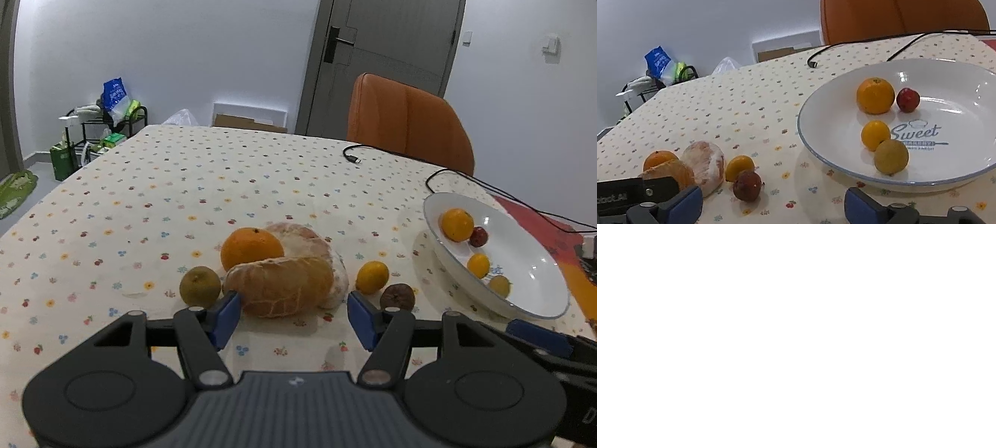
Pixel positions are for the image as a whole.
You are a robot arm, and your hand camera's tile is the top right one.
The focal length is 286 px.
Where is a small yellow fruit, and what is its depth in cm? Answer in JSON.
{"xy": [875, 135], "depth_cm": 22.5}
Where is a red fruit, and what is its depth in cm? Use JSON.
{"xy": [908, 99], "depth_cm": 26.1}
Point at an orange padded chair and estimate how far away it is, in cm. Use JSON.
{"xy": [902, 0], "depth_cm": 63.5}
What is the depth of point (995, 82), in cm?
21.1
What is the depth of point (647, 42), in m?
1.99
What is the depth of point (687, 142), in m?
0.36
